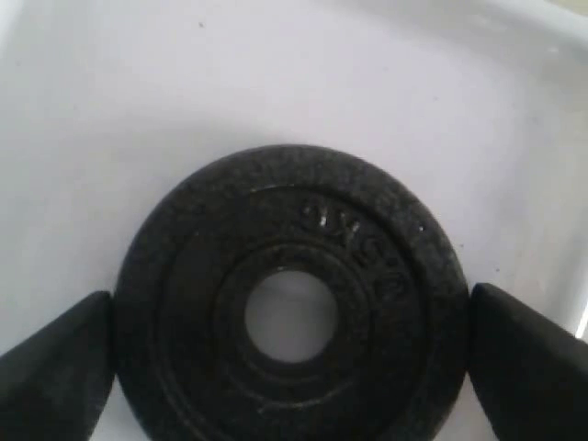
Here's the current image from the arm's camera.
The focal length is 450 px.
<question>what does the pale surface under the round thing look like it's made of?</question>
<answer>It looks like smooth white plastic.</answer>
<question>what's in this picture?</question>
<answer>A round, dark disc with a hole in its center and raised lettering sits on a white surface, with dark gripper fingertips on either side.</answer>
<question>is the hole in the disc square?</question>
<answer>No, it's round.</answer>
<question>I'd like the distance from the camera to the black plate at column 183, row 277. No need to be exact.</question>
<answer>102 mm.</answer>
